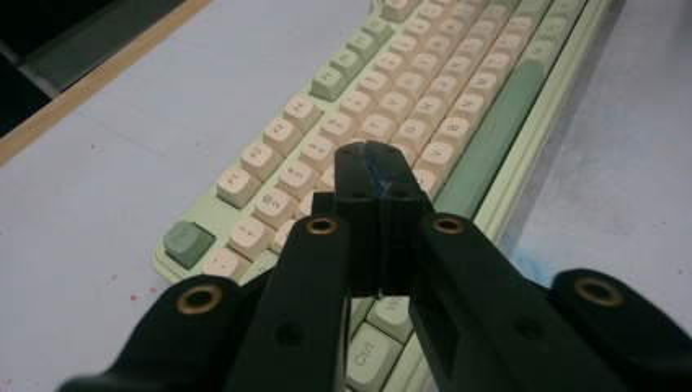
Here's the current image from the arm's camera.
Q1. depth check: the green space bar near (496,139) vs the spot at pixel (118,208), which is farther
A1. the spot at pixel (118,208)

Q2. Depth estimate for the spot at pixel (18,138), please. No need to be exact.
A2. 36 cm

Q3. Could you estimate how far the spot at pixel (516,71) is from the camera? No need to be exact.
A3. 20 cm

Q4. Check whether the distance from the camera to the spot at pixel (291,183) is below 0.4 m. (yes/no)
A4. yes

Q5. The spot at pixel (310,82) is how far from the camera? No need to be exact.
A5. 23 cm

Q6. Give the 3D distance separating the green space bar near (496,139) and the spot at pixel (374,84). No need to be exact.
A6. 8 cm

